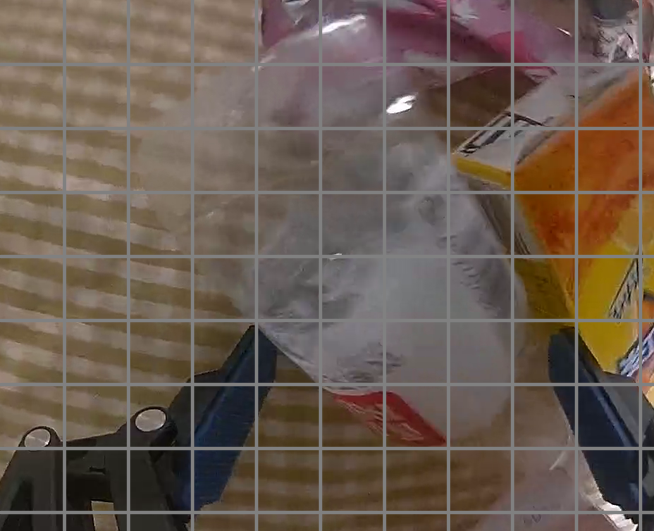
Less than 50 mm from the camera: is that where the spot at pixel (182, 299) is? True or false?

false

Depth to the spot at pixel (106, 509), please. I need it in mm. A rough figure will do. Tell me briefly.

Somewhere near 102 mm.

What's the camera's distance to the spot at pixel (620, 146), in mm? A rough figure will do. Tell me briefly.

I'd estimate 82 mm.

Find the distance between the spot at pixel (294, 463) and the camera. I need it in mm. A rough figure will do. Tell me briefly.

Somewhere near 122 mm.

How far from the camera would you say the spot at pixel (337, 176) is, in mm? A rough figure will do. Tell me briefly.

The depth is 69 mm.

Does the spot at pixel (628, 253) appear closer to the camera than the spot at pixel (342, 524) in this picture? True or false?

true

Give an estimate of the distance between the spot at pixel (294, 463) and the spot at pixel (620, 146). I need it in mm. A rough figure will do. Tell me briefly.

Looks like 124 mm.

